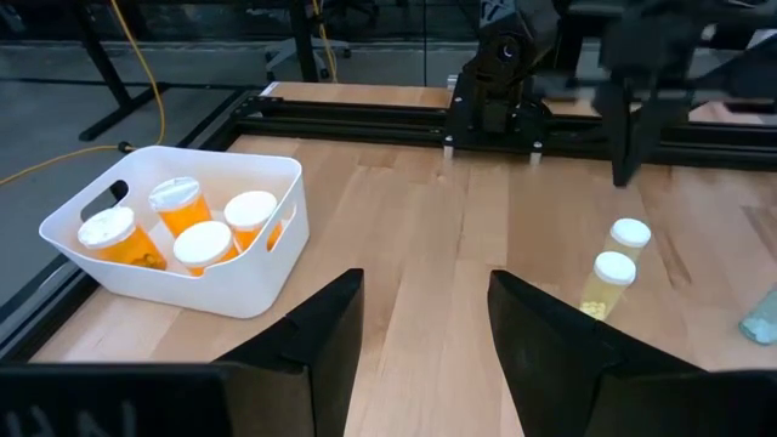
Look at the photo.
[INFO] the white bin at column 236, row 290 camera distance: 31.2 cm
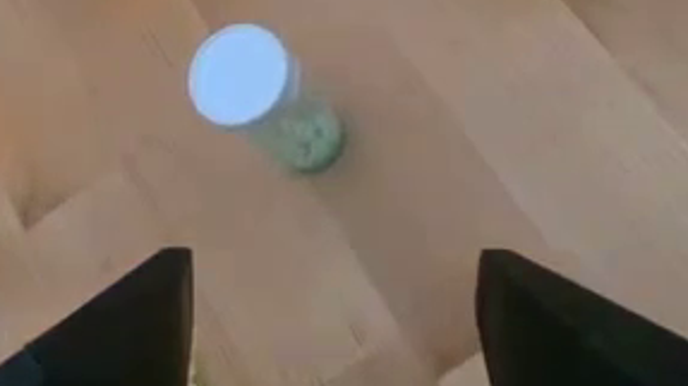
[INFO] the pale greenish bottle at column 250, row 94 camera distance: 18.7 cm
